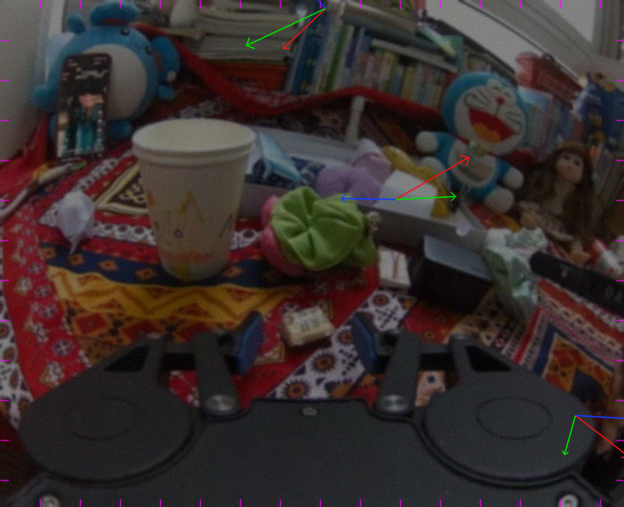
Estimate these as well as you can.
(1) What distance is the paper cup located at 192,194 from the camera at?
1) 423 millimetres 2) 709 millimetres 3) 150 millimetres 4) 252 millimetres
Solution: 3
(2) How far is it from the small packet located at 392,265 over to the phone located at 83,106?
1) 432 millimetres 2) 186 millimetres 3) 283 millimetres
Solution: 1
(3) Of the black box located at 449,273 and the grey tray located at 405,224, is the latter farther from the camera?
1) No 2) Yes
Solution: 2
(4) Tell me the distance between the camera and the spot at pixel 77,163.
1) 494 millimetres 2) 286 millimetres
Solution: 2
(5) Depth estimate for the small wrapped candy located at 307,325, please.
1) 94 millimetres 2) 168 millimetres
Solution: 2
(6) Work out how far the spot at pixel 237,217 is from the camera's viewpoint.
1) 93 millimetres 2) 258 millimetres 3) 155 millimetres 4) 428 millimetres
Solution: 2
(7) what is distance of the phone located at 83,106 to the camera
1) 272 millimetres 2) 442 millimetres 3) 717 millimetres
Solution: 1
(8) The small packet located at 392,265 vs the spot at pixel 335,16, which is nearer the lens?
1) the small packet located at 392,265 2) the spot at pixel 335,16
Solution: 1
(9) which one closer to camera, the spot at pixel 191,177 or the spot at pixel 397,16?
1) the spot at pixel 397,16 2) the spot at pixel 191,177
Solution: 2
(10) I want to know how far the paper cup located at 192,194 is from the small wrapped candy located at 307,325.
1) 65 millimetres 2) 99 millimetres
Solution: 2
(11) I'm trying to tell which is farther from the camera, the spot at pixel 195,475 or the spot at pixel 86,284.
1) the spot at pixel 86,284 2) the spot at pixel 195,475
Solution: 1
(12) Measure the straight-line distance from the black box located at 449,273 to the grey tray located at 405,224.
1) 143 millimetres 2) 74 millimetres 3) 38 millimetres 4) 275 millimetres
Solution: 2
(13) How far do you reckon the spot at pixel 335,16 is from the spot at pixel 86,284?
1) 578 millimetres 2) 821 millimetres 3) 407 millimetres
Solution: 1
